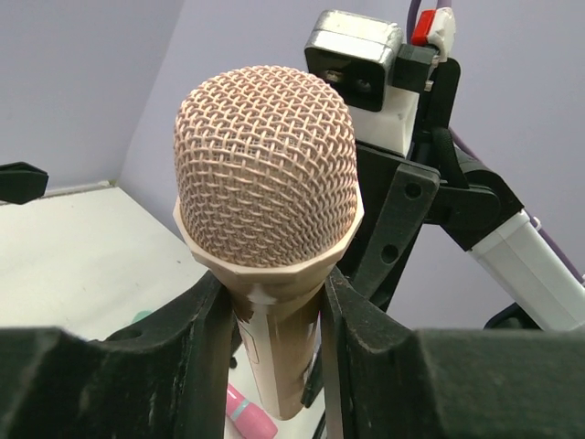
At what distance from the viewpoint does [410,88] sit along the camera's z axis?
0.173m

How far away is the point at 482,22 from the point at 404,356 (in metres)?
0.704

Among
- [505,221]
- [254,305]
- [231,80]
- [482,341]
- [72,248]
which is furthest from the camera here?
[72,248]

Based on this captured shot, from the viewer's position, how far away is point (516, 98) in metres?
0.592

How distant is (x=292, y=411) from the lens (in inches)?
6.92

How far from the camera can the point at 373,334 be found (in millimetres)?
75

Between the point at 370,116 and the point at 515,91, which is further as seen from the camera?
the point at 515,91

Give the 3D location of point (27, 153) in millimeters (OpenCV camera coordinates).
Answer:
(-511, -135, 677)

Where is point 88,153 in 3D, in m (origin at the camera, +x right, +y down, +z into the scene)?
(-0.465, -0.159, 0.798)

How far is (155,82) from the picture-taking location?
83.2 cm

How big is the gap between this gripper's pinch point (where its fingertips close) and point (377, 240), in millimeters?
55

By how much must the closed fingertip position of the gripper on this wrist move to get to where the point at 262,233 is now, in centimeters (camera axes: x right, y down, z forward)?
(-0.1, -1.7, -6.7)

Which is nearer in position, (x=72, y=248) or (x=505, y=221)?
(x=505, y=221)

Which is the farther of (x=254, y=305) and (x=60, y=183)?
(x=60, y=183)

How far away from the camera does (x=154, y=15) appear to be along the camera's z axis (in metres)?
0.716

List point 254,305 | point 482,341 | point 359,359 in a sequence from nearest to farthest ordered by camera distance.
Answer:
point 482,341 < point 359,359 < point 254,305

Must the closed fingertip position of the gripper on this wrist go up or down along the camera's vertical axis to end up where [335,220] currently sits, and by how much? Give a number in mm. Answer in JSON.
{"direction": "up", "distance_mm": 19}

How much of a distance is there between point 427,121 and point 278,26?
0.566m

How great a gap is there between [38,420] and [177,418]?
3.7 centimetres

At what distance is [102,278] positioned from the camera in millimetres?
653

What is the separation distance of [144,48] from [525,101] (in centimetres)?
73.7

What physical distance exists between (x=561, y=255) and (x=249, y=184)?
1.126ft

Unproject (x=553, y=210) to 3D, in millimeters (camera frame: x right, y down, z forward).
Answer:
(450, -23, 615)

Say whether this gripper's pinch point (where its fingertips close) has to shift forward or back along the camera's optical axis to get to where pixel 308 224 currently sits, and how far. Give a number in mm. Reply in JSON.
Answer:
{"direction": "back", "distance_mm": 65}

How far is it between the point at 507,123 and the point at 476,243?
425mm

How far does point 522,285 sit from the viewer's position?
1.044ft

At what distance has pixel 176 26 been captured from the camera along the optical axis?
77.9 centimetres
